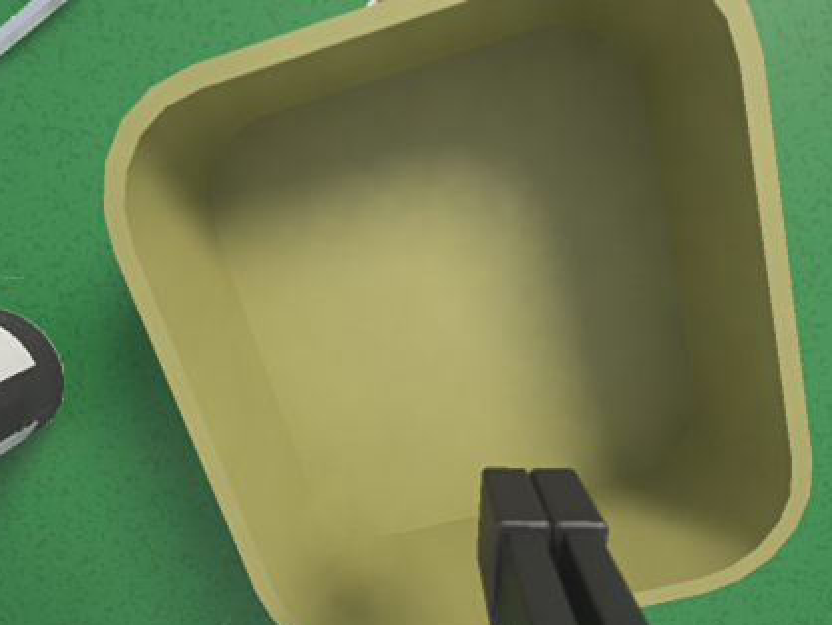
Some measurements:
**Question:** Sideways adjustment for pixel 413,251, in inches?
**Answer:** Roughly 1.0 inches to the left.

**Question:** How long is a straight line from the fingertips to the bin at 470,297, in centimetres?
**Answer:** My estimate: 10.5 centimetres.

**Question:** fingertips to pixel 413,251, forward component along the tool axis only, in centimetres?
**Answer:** Close to 10.1 centimetres.

